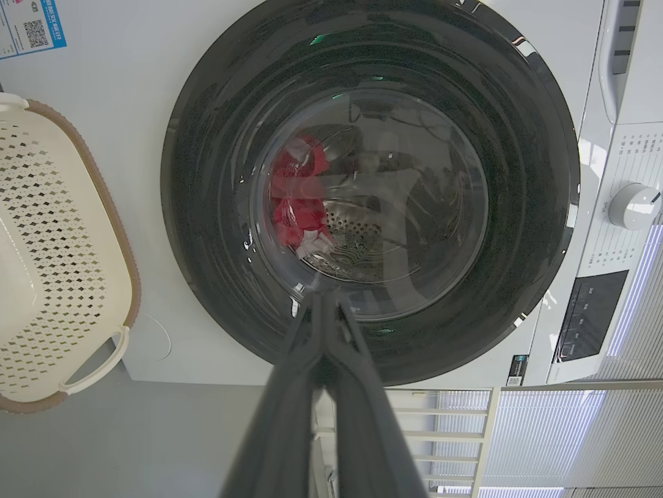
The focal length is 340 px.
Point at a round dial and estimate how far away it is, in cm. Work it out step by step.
Pixel: (635, 205)
Edges: (612, 199), (656, 214)
Size in the image = √((656 - 612)² + (214 - 199)²) = 46 px
Physical size ≈ 5.1 cm
Depth = focal length · physical size / size in the image = 340 · 5.1 / 46 = 37.7 cm
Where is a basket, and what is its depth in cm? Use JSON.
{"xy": [16, 284], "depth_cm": 40.8}
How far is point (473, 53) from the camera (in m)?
0.29
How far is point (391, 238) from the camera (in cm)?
46.5
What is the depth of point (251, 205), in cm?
41.9
